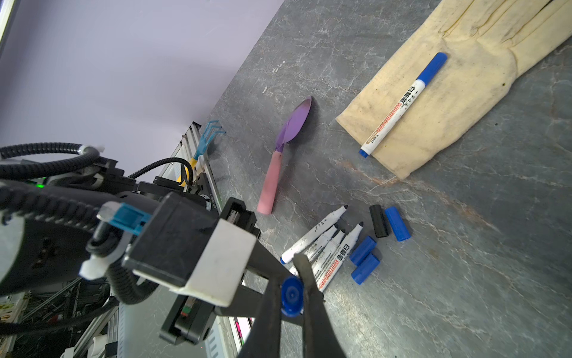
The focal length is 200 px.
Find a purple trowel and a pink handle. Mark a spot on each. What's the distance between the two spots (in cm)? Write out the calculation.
Purple trowel: at (298, 116), depth ≈ 33.7 cm
Pink handle: at (271, 182), depth ≈ 33.2 cm
Difference across the image ≈ 11.3 cm
Depth difference = 33.7 − 33.2 = 0.5 cm
Distance = √(difference across the image² + depth difference²) = √(11.3² + 0.5²) = 11.3 cm
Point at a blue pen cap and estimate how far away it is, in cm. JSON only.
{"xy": [398, 225], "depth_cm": 21.6}
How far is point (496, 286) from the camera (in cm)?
17.1
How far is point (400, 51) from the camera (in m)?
0.274
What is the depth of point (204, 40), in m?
0.527
